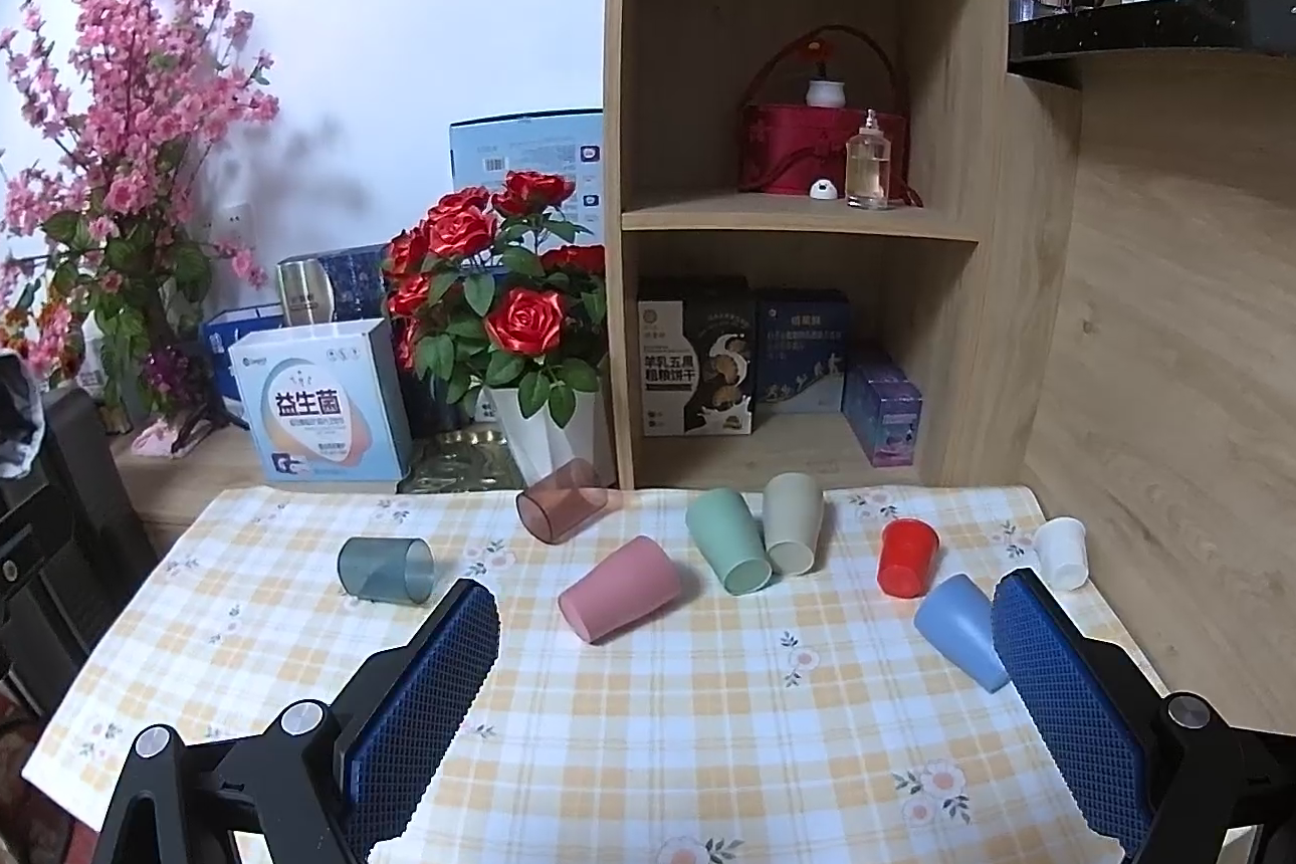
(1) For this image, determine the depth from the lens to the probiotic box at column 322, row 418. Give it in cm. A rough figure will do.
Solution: 78 cm.
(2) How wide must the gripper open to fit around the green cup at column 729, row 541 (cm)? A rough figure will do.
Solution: 7 cm.
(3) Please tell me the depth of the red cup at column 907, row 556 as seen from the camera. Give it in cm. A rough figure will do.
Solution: 62 cm.
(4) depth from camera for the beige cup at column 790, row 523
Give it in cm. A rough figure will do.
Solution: 65 cm.
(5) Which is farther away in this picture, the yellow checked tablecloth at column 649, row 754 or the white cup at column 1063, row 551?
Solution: The white cup.
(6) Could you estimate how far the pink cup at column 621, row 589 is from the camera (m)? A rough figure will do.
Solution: 0.56 m.
